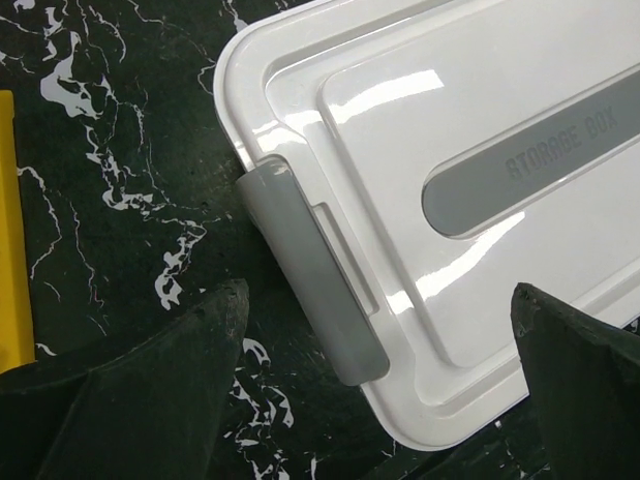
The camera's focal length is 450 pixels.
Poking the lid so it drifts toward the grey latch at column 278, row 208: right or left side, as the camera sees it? right
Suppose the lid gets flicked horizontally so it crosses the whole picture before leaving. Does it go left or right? left
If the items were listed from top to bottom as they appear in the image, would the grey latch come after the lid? yes
